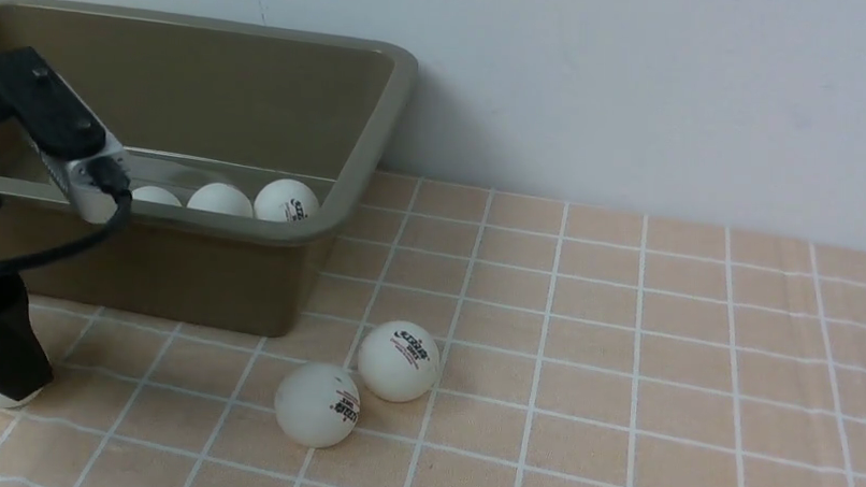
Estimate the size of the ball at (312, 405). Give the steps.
Physical span ≈ 4.0 cm
Opposite edges: (274, 405), (360, 405)
Apparent span = 360 − 274 = 86 px
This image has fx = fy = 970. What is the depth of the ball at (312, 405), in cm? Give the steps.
Depth = focal length × physical span / apparent span = 970 × 4.0 / 86 = 45.1 cm
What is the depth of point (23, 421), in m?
0.480
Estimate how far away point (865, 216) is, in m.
0.582
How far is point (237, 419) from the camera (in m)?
0.480
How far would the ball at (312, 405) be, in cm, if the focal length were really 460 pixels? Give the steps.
Depth = focal length × physical span / apparent span = 460 × 4.0 / 86 = 21.4 cm
